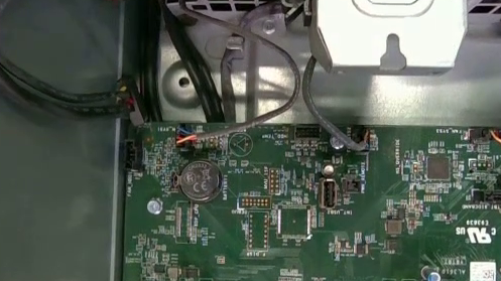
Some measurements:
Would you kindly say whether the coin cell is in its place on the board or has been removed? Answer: In place on the board
What would you say the width of the coin battery near (200, 179) is? Give it in cm. Say it as you would aloud. Answer: two centimetres
The green motherboard near (396, 207) and the coin battery near (200, 179): distance? Give it in cm. Say it as you would aloud. Answer: ten centimetres
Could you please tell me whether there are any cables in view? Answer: Yes, several cables are in view.
What's the z-distance of the coin battery near (200, 179) from the camera? Give it in cm. Say it as you would aloud. Answer: twenty centimetres
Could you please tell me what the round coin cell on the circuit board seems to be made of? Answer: It seems to be made of metal.
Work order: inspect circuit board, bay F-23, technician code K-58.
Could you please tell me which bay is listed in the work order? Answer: The bay listed is F-23.
